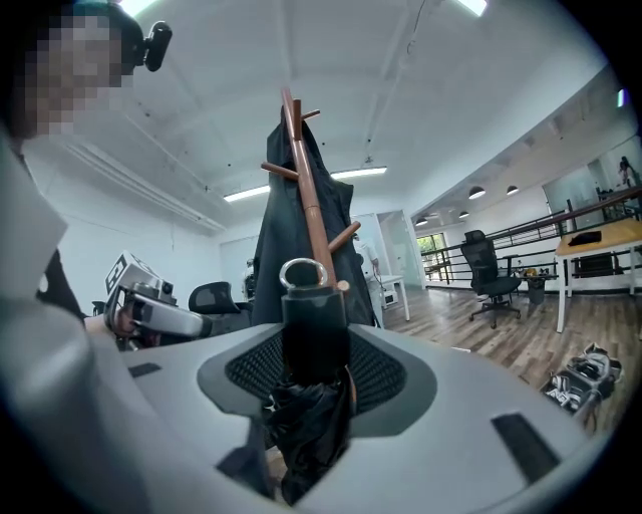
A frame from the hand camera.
5 m — is the surface at (x=411, y=309) closer than that to the camera? (yes/no)
=> yes
stand visible? (yes/no)
=> yes
Which one is farther, camera-wise: the surface at (x=373, y=292) or the surface at (x=414, y=303)?
=> the surface at (x=414, y=303)
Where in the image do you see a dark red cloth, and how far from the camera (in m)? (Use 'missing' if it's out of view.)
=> missing
